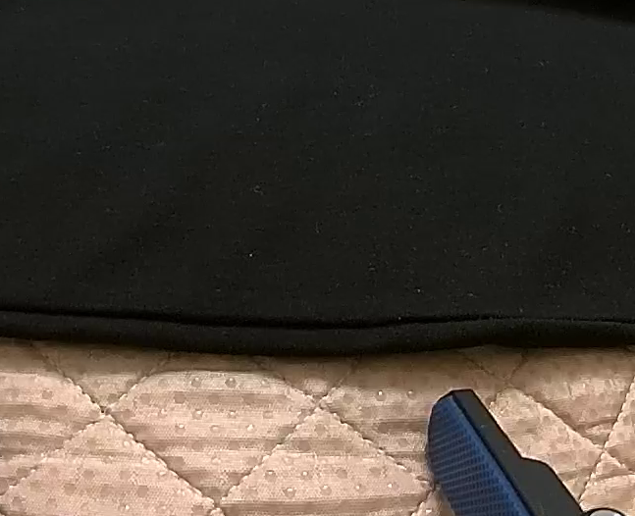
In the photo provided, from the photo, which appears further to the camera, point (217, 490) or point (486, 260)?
point (486, 260)

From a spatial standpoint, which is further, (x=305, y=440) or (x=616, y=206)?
(x=616, y=206)

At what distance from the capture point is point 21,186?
0.14 metres

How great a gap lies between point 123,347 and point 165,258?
0.94 inches

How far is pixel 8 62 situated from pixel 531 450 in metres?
0.19

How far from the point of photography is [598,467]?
4.77 inches

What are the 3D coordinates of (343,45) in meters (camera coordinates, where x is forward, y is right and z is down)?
(0.200, 0.010, -0.073)

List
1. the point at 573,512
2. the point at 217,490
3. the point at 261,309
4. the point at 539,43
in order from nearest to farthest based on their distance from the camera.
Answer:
1. the point at 573,512
2. the point at 217,490
3. the point at 261,309
4. the point at 539,43

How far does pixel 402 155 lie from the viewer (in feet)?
0.55

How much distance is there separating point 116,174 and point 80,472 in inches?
3.13

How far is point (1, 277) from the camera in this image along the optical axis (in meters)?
0.12

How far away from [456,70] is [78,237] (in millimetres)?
139

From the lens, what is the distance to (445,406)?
4.49 inches

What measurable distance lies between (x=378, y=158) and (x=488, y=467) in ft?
0.32

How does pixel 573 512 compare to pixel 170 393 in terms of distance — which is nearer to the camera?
pixel 573 512

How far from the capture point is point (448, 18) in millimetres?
223

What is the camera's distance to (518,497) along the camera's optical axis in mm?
86

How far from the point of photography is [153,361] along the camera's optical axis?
123mm

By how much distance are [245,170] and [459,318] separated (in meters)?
0.07

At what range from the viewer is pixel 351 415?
0.398 feet

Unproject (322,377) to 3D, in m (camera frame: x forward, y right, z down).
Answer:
(0.126, 0.001, 0.025)

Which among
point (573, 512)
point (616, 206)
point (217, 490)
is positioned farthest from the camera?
point (616, 206)

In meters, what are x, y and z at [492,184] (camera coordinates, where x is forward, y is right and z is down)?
(0.166, 0.050, -0.020)
